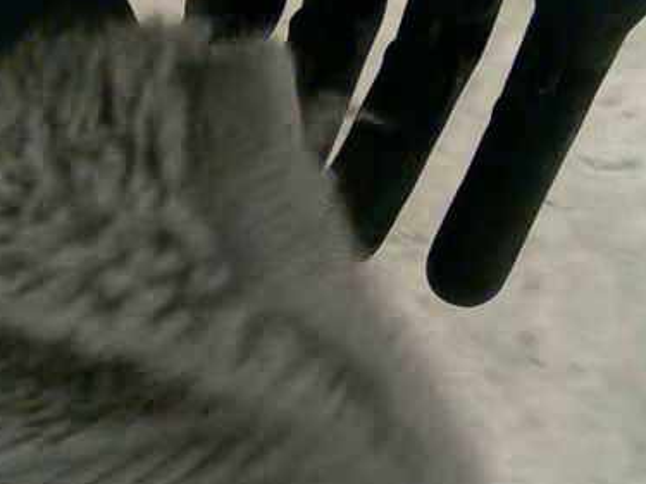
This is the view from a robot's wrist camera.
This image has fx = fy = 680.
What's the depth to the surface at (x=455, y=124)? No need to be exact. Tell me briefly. Looking through the camera, the surface at (x=455, y=124) is about 65 centimetres away.
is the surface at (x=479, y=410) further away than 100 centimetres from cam No
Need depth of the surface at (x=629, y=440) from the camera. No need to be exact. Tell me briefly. In this image, the depth of the surface at (x=629, y=440) is roughly 56 centimetres.
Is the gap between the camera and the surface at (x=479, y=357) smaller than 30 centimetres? No
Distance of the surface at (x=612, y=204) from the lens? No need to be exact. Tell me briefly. From the lens, the surface at (x=612, y=204) is about 60 centimetres away.
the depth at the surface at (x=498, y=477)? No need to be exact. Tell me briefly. The estimated depth of the surface at (x=498, y=477) from the camera is 57 centimetres.
